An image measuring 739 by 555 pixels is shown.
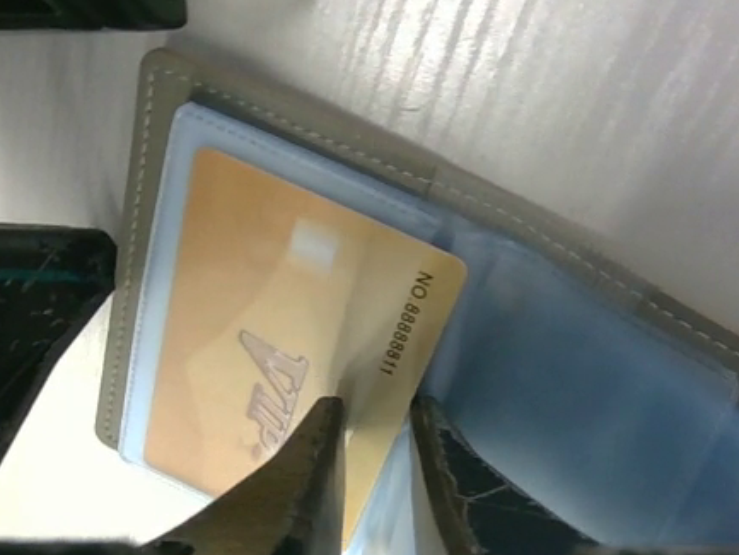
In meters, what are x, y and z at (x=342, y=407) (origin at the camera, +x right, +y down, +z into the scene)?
(-0.005, 0.026, 0.146)

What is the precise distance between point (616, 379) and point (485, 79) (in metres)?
0.055

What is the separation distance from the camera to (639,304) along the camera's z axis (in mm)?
123

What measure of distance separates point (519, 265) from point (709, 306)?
3.2 centimetres

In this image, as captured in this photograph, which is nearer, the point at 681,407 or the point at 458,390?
the point at 681,407

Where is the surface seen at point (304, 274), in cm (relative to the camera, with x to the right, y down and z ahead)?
(-1.2, 0.0, 14.2)

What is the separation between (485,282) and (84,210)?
3.79 inches

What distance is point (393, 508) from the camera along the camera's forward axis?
0.150 metres

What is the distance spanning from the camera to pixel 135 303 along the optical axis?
0.539ft

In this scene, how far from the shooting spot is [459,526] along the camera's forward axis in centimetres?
8.1

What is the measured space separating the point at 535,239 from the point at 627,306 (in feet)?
0.063

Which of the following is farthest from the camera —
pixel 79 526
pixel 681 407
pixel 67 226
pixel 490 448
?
pixel 79 526

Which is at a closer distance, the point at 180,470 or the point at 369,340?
the point at 369,340

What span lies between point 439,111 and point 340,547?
92 mm

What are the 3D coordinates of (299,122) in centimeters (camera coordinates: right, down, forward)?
(-1.3, -2.9, 14.1)

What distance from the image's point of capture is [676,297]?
0.124 meters

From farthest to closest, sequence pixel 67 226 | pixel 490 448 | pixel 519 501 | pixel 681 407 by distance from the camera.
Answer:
pixel 67 226
pixel 490 448
pixel 681 407
pixel 519 501

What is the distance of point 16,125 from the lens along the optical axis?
17.0 centimetres

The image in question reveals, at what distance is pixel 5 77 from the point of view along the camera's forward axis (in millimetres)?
166

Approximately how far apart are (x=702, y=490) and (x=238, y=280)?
9.3 cm

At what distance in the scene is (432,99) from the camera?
0.129 metres

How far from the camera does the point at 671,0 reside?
110 mm

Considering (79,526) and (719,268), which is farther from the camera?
(79,526)
